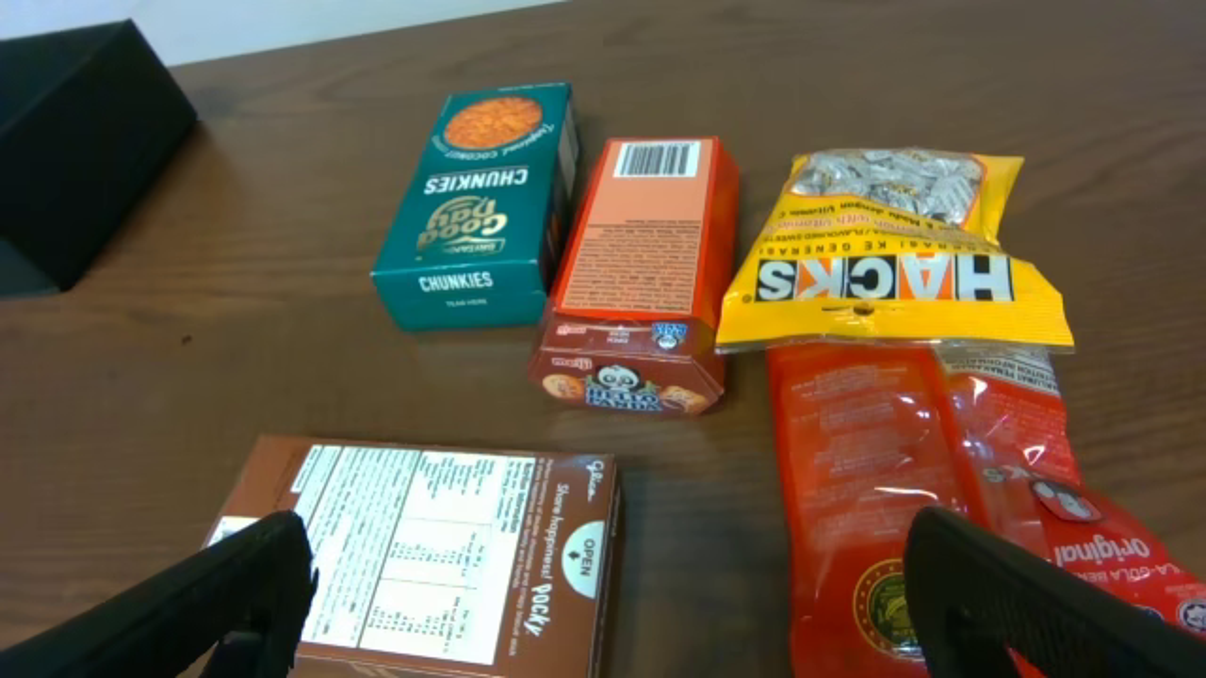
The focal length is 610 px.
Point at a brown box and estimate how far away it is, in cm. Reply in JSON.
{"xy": [626, 356], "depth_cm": 23.2}
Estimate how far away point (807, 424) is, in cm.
21.9
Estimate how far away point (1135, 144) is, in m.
0.320
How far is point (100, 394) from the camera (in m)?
0.311
